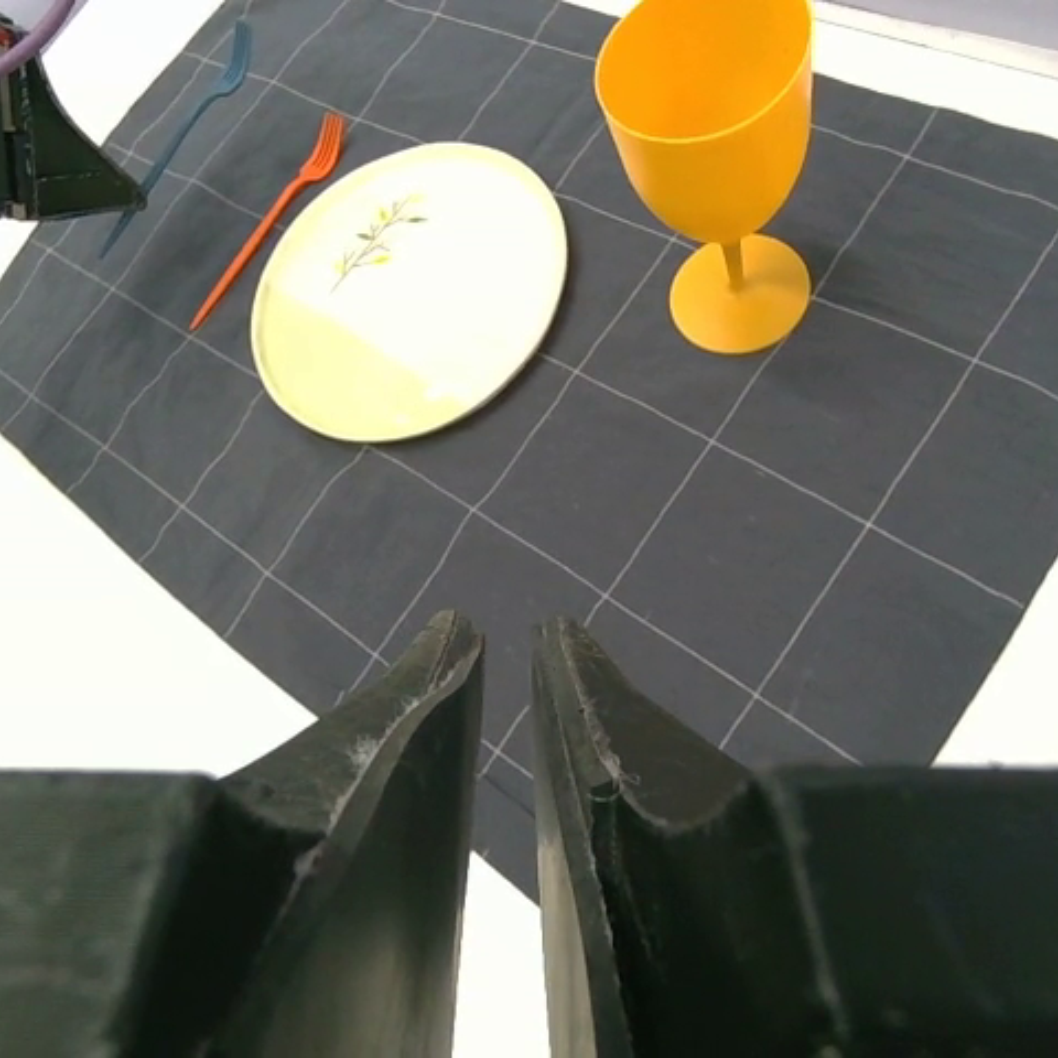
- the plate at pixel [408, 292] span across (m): 0.210
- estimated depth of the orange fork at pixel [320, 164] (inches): 23.6
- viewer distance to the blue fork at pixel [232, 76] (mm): 660
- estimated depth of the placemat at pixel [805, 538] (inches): 16.4
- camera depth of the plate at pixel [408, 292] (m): 0.534
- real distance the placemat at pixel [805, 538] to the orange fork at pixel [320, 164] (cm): 42.0
